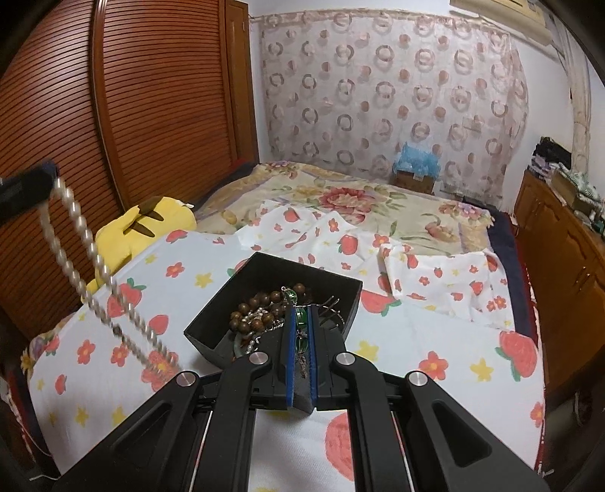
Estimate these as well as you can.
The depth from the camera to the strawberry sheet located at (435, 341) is 22.0 centimeters.
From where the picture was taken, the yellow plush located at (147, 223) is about 60.3 centimeters away.
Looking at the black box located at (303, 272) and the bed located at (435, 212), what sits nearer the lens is the black box.
